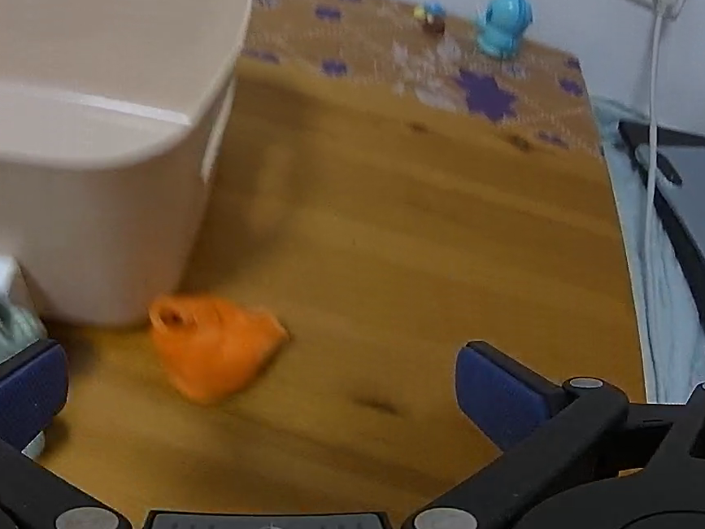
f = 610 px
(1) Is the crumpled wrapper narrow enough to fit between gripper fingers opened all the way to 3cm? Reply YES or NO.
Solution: NO
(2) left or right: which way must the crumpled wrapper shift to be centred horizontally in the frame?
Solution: Right
